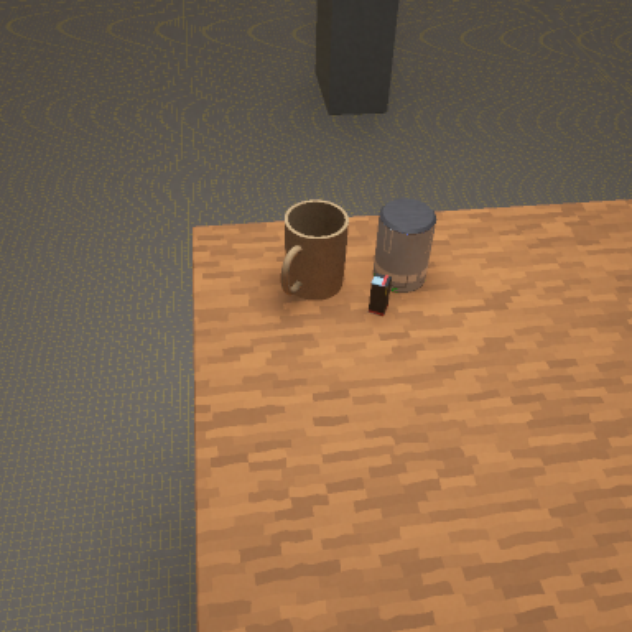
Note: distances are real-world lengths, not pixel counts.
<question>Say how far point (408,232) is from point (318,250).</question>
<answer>approx. 11.6 cm</answer>
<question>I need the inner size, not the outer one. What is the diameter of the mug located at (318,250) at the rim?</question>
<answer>approx. 7.3 cm</answer>
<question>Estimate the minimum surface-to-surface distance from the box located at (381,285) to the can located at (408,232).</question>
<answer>approx. 2.6 cm</answer>
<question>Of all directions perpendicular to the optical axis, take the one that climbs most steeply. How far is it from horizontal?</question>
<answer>approx. 45°</answer>
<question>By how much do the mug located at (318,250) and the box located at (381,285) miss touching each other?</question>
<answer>approx. 4.7 cm</answer>
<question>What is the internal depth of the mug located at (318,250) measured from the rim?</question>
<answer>approx. 10.5 cm</answer>
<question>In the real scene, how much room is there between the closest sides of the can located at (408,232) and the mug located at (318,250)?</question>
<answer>approx. 4.1 cm</answer>
